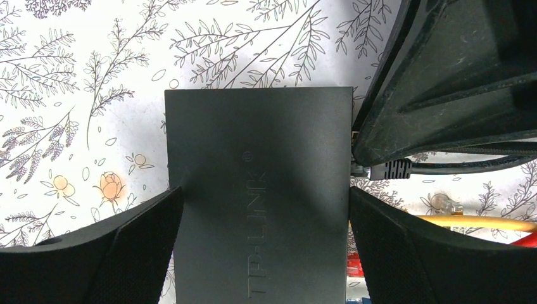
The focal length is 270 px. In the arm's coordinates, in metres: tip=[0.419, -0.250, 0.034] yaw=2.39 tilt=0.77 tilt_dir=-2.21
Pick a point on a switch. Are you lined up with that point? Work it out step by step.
Switch: at (259, 190)
Spot straight below the gripper: (265, 189)
Gap right in the image ≈ -0.002 m
Gap up in the image ≈ 0.001 m
Image right, in the arm's axes = (cos(yaw), sin(yaw)) = (cos(2.39), sin(2.39)) = (-0.731, 0.683)
Image up, in the arm's axes = (-sin(yaw), cos(yaw)) = (-0.683, -0.731)
Move = gap right × image right + gap up × image up = -0.002 × (-0.731, 0.683) + 0.001 × (-0.683, -0.731) = (0.001, -0.002) m
New position = tip + move = (0.419, -0.250) + (0.001, -0.002) = (0.420, -0.252) m
Length of the move = √(0.001² + (-0.002)²) = 0.002 m
Lined up (within 0.02 m)? 0.002 < 0.02, so yes
